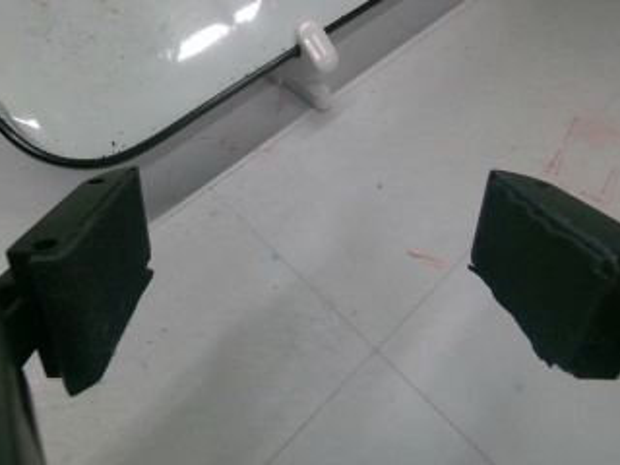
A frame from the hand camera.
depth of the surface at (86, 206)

0.079 metres

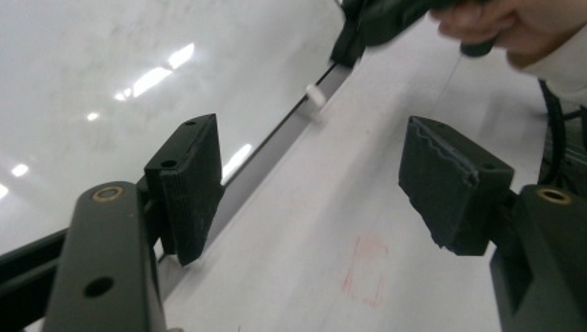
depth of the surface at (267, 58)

0.254 metres

